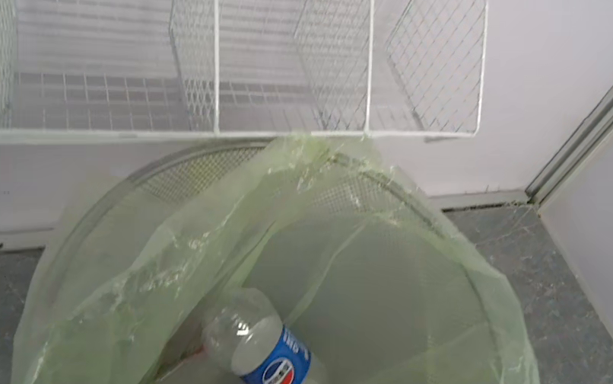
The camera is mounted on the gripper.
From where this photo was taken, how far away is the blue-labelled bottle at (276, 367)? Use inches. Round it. That's 17 inches.
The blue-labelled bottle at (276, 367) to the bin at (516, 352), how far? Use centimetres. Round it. Roughly 21 centimetres.
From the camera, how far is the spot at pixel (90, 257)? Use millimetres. About 279 millimetres from the camera.
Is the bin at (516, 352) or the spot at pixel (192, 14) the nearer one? The bin at (516, 352) is the nearer one.
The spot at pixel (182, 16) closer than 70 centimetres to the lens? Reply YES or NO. YES
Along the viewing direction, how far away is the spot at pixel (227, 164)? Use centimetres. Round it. That's 33 centimetres.
